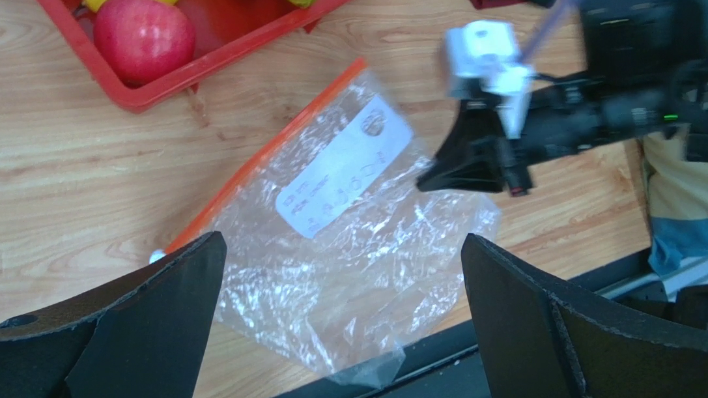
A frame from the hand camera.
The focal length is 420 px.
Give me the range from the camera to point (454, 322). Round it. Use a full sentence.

From the viewpoint of this photo, point (454, 322) is 51 cm away.

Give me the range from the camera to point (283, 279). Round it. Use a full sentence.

From the viewpoint of this photo, point (283, 279) is 40 cm away.

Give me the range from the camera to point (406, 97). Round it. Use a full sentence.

From the viewpoint of this photo, point (406, 97) is 52 cm away.

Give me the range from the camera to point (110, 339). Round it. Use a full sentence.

From the viewpoint of this photo, point (110, 339) is 8 cm away.

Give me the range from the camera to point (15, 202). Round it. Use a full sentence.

From the viewpoint of this photo, point (15, 202) is 34 cm away.

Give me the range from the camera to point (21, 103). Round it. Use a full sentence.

From the viewpoint of this photo, point (21, 103) is 35 cm away.

